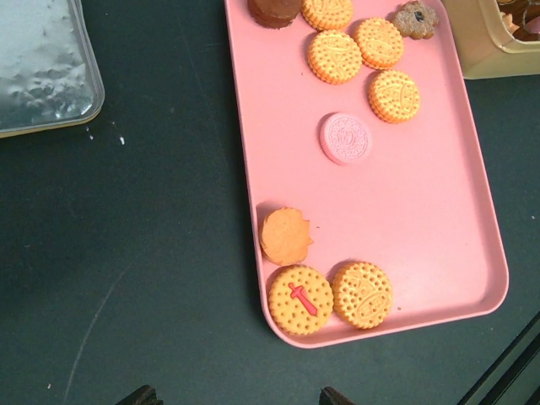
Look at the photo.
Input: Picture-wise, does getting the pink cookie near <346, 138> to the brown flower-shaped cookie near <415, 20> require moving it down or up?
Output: Up.
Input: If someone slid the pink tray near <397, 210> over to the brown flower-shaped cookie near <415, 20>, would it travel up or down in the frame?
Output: Up.
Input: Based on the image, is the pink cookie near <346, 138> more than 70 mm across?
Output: No.
